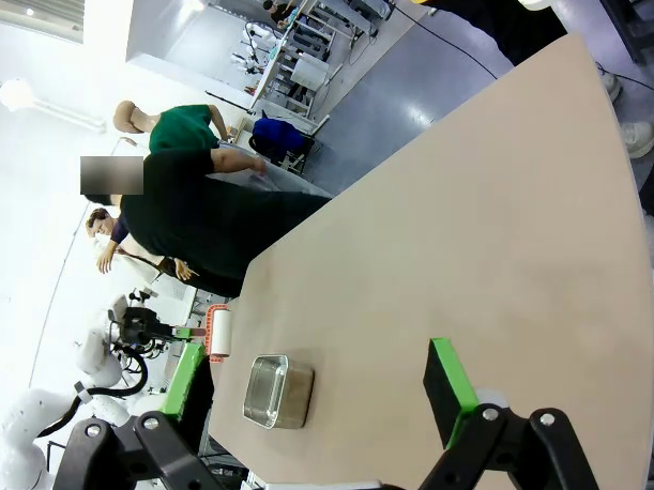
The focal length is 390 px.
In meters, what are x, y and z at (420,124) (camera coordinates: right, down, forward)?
(0.560, -0.724, 2.213)

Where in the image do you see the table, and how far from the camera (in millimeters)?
(495, 255), 374 millimeters

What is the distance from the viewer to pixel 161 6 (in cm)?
323.5

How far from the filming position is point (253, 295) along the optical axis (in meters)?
1.108

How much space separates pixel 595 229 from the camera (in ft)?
0.898

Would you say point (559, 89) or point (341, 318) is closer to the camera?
point (559, 89)

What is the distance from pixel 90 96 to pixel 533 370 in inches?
200.92

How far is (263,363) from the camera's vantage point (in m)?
0.727

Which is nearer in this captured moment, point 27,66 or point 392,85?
point 392,85

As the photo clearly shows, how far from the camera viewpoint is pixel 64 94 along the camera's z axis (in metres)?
3.789

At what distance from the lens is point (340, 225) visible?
74.1 cm

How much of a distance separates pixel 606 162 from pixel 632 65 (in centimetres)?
118.6

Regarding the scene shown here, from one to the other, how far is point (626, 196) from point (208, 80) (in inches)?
172.87

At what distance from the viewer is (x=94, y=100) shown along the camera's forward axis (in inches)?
154.55

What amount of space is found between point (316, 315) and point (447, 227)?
1.063 feet

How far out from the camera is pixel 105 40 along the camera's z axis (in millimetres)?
3189

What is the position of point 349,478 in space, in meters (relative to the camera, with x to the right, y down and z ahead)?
(0.029, 0.296, 0.430)
